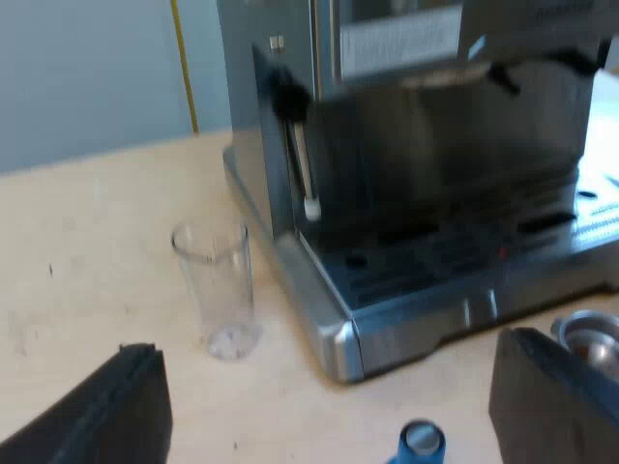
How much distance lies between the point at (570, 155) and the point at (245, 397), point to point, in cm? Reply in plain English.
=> Around 38.3 centimeters.
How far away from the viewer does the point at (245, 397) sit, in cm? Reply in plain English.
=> Depth: 43.2 centimeters.
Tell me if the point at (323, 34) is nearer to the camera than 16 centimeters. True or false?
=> false
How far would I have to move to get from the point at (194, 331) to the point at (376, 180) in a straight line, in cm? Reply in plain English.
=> Around 19.8 centimeters.
